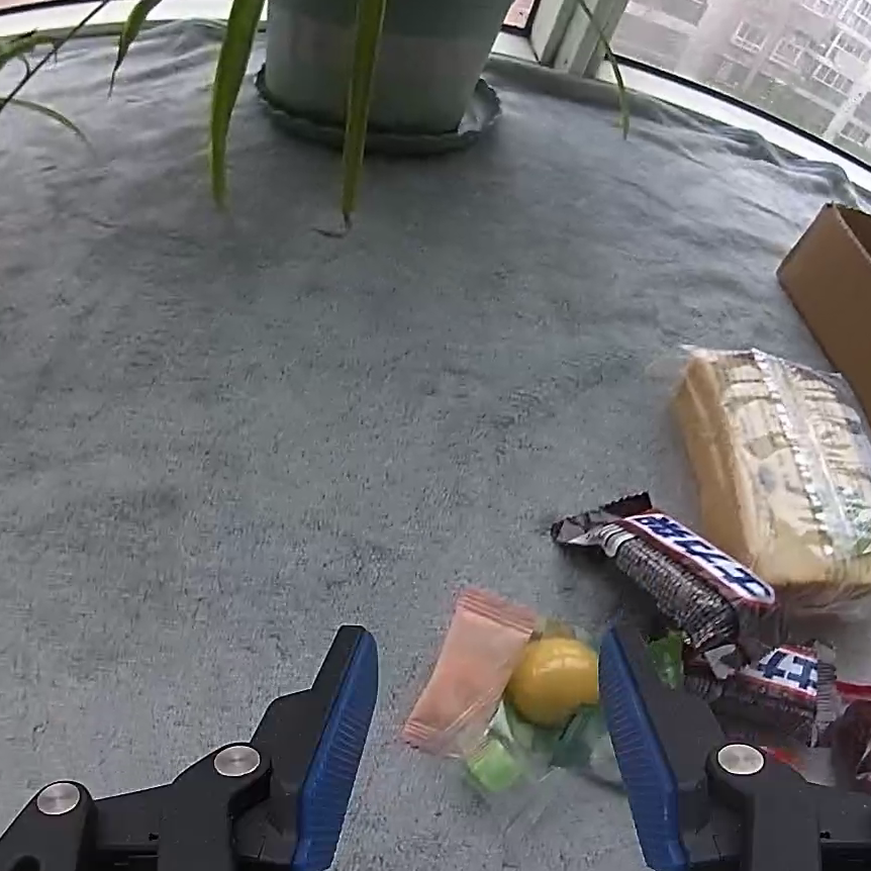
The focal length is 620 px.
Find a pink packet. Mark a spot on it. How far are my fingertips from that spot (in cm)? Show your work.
Where the fingertips would meet: pixel (487, 643), depth ≈ 13.1 cm
Pink packet: pixel (486, 638), depth ≈ 16.6 cm
Ahead = object depth - fingertip depth = 16.6 - 13.1 = 3.5 cm
Right of the fingertips ≈ 0.0 cm
Down from the fingertips ≈ 0.8 cm
Straight-line distance = sqrt(ahead^2 + right^2 + down^2) = sqrt(3.5^2 + 0.0^2 + 0.8^2) = 3.6 cm
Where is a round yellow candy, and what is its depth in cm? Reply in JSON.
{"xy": [553, 678], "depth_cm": 16.4}
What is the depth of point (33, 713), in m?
0.130
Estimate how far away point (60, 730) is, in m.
0.131
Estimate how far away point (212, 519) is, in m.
0.177
